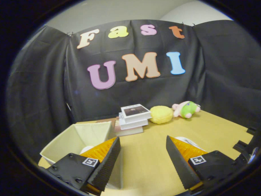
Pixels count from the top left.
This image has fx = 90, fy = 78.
The yellow round cushion at 161,114 sits 56.7cm from the camera.
The camera is separated from the storage box at 82,136 by 36.5cm.
Of pixel 143,161 and pixel 174,37, the one in front from the camera's view is pixel 143,161.
From where the picture was taken, pixel 217,123 is about 36.0cm away.
The depth of pixel 118,69 is 95.1cm.
The camera is separated from pixel 113,109 by 101.1cm.
